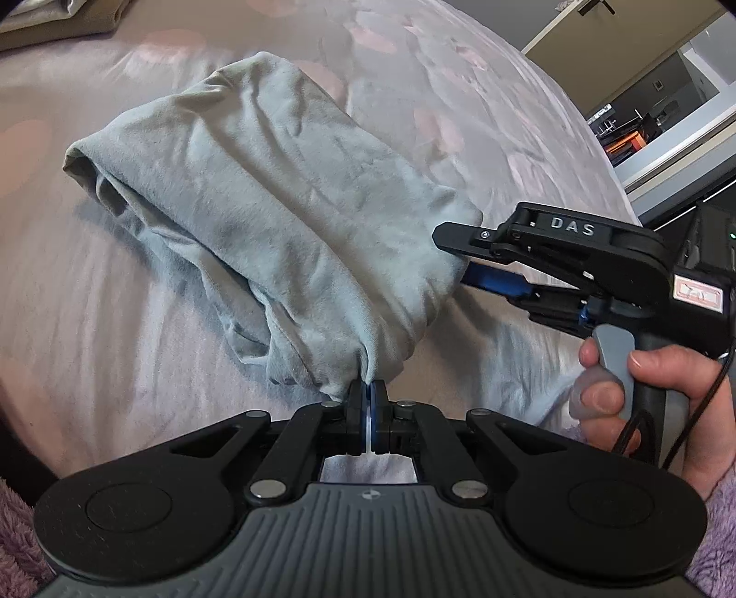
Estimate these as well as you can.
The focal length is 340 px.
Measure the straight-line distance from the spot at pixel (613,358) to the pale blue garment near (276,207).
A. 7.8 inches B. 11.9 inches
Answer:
A. 7.8 inches
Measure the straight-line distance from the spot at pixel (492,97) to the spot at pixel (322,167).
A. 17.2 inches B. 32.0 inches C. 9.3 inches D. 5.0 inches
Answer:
A. 17.2 inches
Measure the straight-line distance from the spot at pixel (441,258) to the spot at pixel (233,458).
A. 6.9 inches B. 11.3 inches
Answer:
A. 6.9 inches
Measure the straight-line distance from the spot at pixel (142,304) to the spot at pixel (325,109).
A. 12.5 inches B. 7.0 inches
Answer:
B. 7.0 inches
